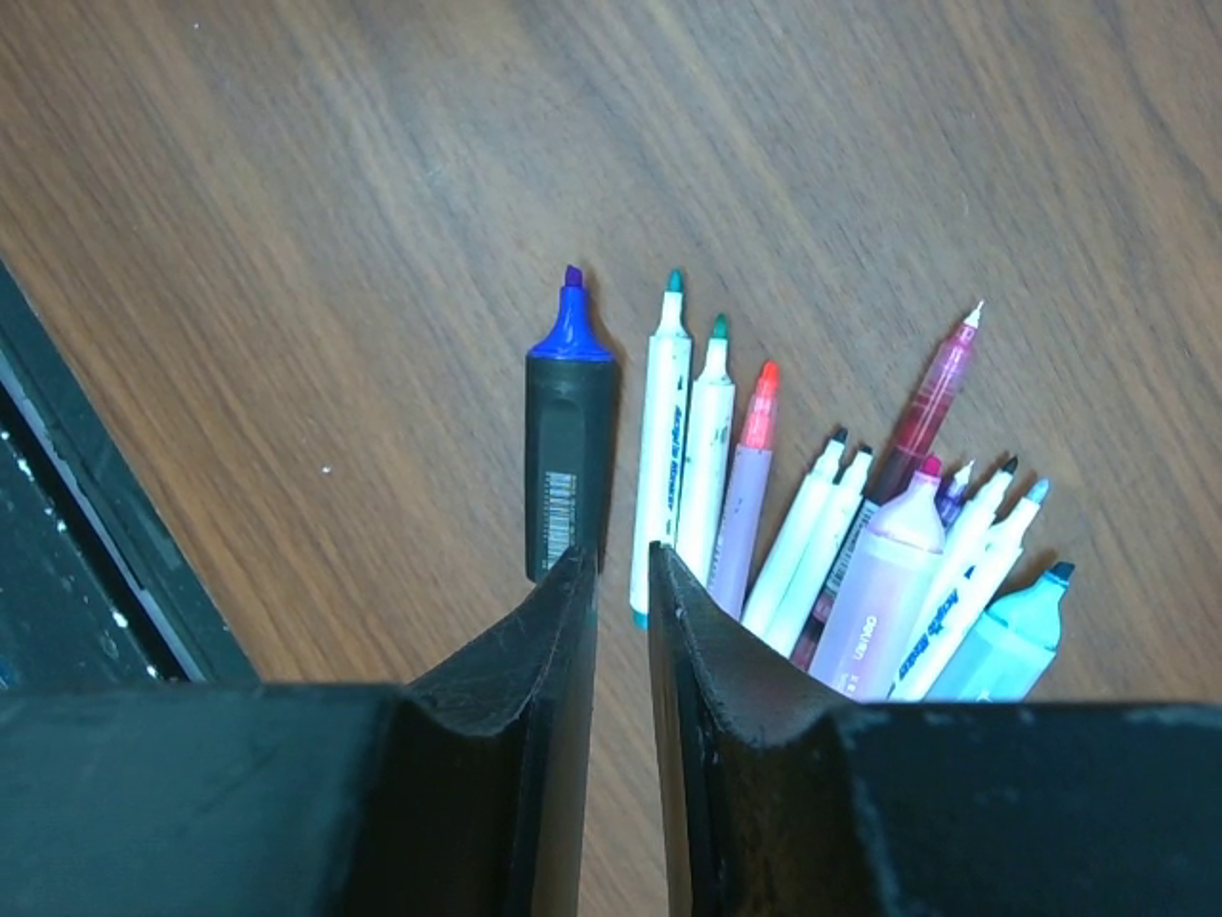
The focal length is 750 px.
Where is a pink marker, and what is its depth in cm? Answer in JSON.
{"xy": [881, 600], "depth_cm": 21.2}
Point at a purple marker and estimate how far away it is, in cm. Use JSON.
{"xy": [753, 457], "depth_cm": 22.3}
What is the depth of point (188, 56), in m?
0.238
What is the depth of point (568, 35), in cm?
21.8
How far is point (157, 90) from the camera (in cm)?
24.2
